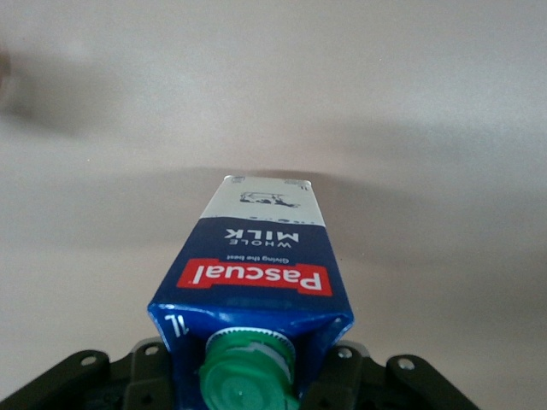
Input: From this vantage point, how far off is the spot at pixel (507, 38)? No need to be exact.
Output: 33cm.
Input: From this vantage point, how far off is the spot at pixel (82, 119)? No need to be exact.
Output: 35cm.
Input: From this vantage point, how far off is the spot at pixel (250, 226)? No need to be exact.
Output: 17cm.
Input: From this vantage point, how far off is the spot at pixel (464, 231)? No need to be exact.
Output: 38cm.
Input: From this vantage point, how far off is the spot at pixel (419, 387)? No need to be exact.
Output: 10cm.
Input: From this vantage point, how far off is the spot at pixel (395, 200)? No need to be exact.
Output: 37cm.
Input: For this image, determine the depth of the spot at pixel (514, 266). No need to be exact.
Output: 39cm.
